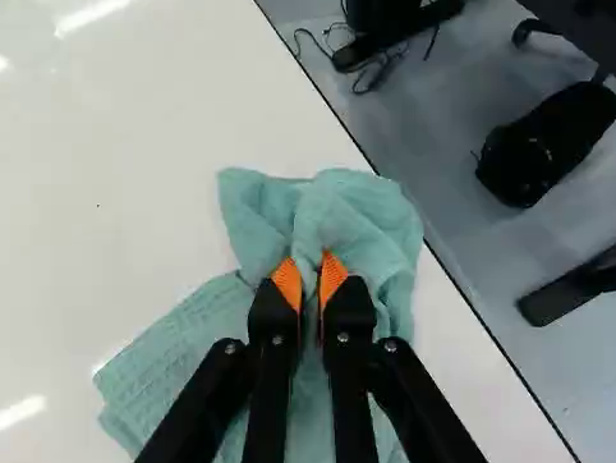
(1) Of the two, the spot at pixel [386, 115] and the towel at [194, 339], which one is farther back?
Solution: The spot at pixel [386, 115]
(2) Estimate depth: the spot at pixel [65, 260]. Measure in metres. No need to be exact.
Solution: 0.25 metres
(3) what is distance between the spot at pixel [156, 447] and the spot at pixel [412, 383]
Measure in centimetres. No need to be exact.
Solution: 8 centimetres
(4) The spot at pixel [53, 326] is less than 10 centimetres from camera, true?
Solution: No
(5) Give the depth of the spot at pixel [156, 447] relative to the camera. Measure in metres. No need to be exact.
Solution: 0.09 metres
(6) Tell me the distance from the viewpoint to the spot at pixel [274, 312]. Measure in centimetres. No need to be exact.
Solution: 13 centimetres
